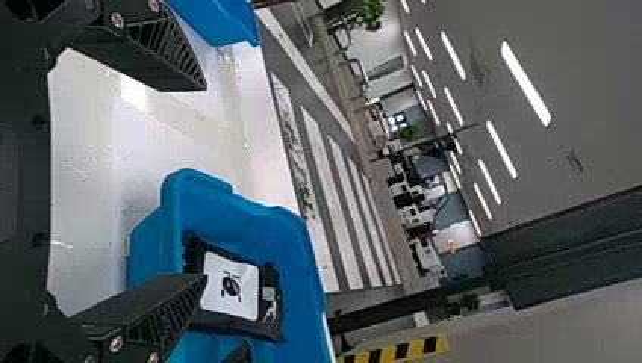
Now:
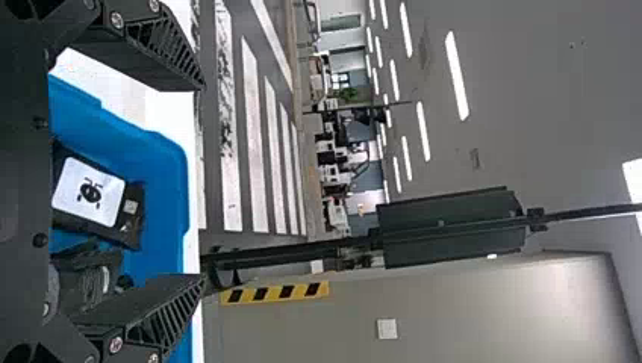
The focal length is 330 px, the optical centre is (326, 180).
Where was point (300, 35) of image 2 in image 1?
[350, 90]
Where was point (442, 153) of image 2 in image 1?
[531, 166]
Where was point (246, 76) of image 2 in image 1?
[311, 139]
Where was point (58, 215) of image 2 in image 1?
[207, 316]
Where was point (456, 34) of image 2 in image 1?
[510, 42]
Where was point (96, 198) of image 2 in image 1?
[236, 291]
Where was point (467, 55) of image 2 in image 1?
[529, 59]
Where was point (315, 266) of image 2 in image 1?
[419, 318]
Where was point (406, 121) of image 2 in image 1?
[478, 144]
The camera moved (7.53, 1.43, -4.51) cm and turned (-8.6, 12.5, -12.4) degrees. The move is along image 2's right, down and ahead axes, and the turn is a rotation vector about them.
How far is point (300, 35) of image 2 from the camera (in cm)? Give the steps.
Same point in image 1: (350, 90)
Lens distortion: small
Without the rotation = (350, 90) rotated by (8.6, -12.5, 12.4) degrees = (303, 34)
Shift in x = 303 - 300 = 3 px, too small to triangulate
Estimated depth: about 736.8 cm
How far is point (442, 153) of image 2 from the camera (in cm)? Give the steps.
Same point in image 1: (531, 166)
Lens distortion: small
Without the rotation = (531, 166) rotated by (8.6, -12.5, 12.4) degrees = (447, 153)
Shift in x = 447 - 442 = 5 px, too small to triangulate
Estimated depth: about 572.2 cm
